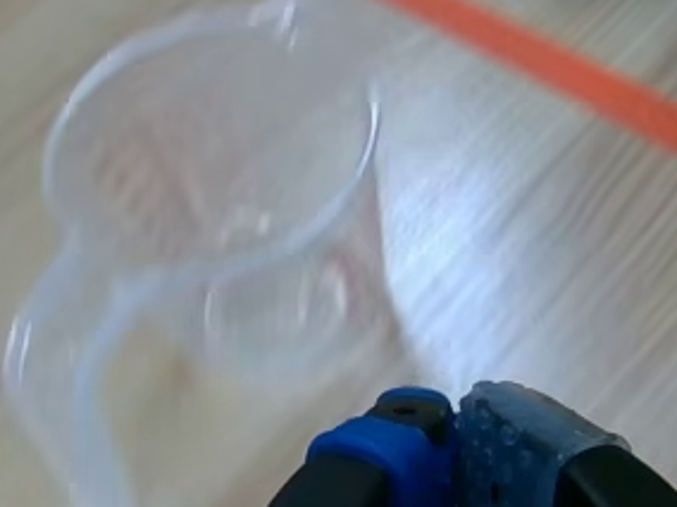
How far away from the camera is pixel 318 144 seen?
0.369m

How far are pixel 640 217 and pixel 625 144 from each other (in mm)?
33

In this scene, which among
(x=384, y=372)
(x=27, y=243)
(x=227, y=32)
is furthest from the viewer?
(x=227, y=32)

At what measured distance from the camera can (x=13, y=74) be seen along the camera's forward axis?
1.389 feet

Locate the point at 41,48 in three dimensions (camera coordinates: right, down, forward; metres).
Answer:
(-0.129, -0.088, 0.430)

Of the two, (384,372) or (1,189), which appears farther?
(1,189)

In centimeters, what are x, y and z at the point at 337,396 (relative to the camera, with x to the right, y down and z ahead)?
(0.0, 4.7, 30.4)

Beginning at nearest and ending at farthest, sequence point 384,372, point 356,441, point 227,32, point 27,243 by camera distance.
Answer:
1. point 356,441
2. point 384,372
3. point 27,243
4. point 227,32

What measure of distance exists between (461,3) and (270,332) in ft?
0.543

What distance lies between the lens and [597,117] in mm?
350

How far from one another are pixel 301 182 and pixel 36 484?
144 mm

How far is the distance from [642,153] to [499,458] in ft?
0.833

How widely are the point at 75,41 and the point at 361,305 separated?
0.639 feet

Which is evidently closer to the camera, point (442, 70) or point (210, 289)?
point (210, 289)

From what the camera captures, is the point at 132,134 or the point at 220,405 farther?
the point at 132,134

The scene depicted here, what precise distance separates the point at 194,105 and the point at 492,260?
0.465ft

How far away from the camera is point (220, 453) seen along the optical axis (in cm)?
30.0

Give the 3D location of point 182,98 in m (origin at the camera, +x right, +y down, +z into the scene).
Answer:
(-0.062, -0.061, 0.392)

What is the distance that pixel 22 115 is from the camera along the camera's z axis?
0.408 metres

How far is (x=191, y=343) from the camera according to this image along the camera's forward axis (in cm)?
32.5

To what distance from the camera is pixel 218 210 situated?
0.359m

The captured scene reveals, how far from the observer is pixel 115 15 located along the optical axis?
0.433 metres

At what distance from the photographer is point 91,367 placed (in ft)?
1.071
